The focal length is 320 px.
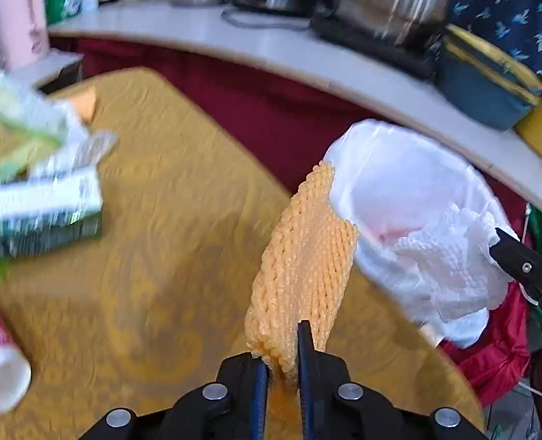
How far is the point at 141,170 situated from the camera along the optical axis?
30.5 cm

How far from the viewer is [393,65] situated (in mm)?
576

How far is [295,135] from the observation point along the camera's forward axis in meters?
0.643

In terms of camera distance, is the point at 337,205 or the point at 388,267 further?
the point at 337,205

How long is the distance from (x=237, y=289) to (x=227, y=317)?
0.078 ft

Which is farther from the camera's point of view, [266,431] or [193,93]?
[193,93]

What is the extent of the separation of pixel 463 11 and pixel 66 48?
3.753ft

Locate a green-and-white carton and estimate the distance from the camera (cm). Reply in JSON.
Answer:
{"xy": [35, 213], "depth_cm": 18.8}

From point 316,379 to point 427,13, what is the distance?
69.1 cm

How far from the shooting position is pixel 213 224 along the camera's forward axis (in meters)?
0.271

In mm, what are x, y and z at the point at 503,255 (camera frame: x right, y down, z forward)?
(126, 17, 137)

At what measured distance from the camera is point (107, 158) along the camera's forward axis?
0.312 meters

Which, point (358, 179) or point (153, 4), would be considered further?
point (153, 4)

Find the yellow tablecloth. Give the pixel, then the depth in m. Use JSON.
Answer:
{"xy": [159, 249], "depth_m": 0.246}

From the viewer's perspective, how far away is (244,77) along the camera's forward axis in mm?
595

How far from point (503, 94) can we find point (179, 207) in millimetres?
554

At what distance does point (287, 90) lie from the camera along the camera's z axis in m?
0.523

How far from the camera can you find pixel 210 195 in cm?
29.4

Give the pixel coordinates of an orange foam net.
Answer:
(302, 265)

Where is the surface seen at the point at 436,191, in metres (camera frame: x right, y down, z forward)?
(0.243, -0.046, 0.419)
